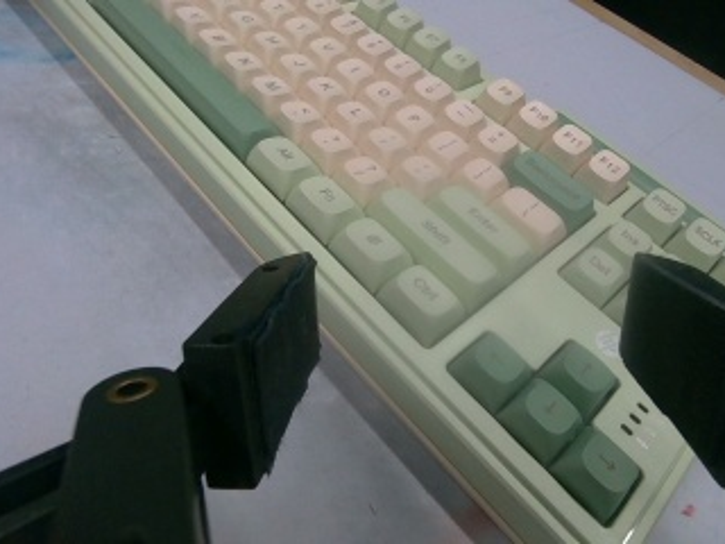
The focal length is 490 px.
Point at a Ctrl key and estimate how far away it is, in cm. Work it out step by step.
Location: (418, 300)
Edges: (397, 277), (448, 331)
Span in pixels = √((448 - 397)² + (331 - 277)²) = 74 px
Actual span ≈ 2.2 cm
Distance = focal length × actual span / span in pixels = 490 × 2.2 / 74 = 14.6 cm
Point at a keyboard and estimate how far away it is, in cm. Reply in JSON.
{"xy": [377, 157], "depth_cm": 18.3}
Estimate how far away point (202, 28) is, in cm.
20.6
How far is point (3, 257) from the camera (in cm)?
15.0
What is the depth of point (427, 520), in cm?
13.4
